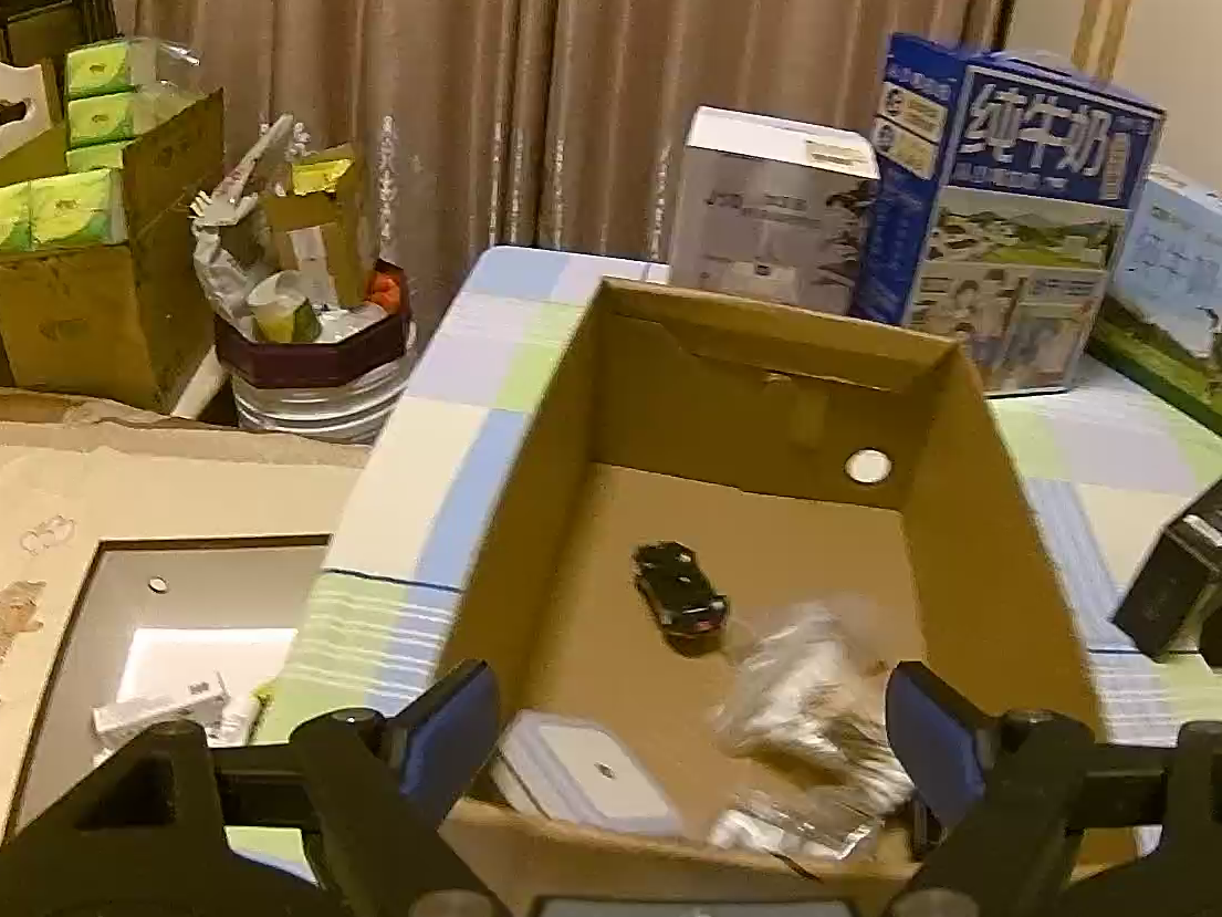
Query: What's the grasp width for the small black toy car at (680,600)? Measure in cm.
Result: 3.7 centimeters
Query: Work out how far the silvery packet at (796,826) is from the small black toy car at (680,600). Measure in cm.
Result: 13.2 centimeters
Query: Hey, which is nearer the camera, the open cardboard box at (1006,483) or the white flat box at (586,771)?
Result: the white flat box
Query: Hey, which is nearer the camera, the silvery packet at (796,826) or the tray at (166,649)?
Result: the silvery packet
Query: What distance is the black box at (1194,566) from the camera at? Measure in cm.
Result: 41.4 centimeters
